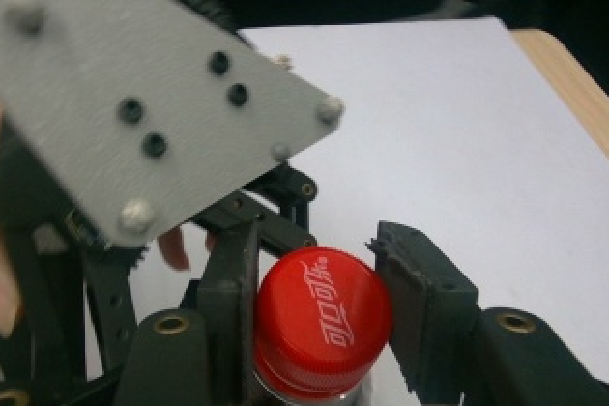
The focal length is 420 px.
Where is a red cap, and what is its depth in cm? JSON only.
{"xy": [319, 319], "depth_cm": 8.3}
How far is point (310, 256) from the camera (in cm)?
9.1
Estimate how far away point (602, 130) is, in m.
0.463
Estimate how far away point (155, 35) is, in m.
0.080
